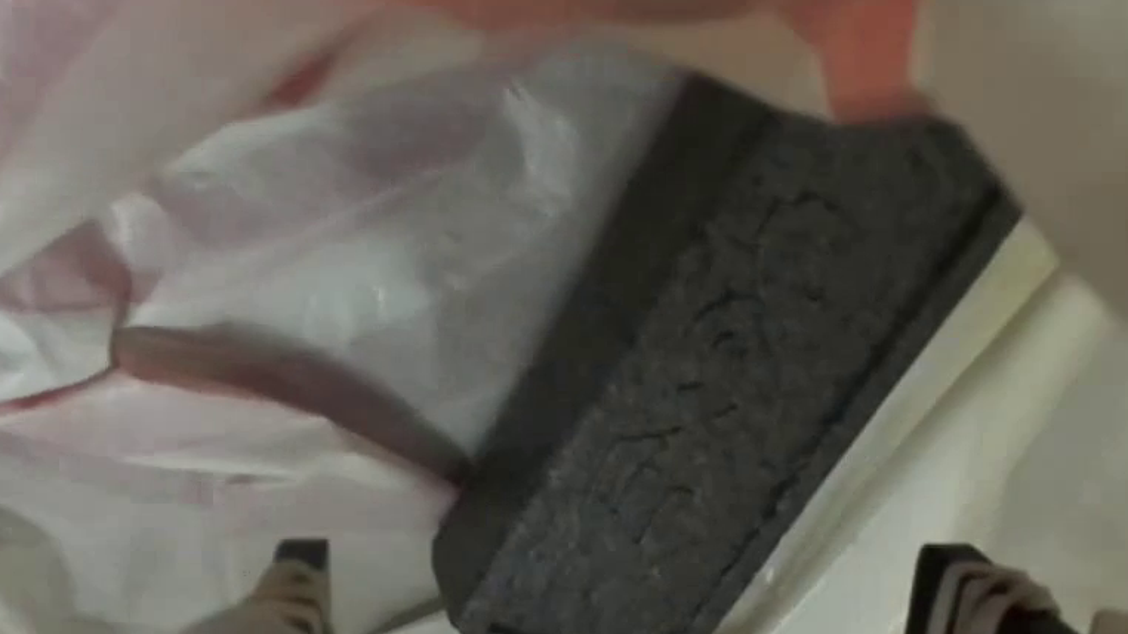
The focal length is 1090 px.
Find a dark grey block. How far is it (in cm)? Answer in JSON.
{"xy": [800, 240], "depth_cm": 18.0}
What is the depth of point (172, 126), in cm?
15.6
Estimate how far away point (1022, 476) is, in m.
0.256
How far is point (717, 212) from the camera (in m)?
0.174
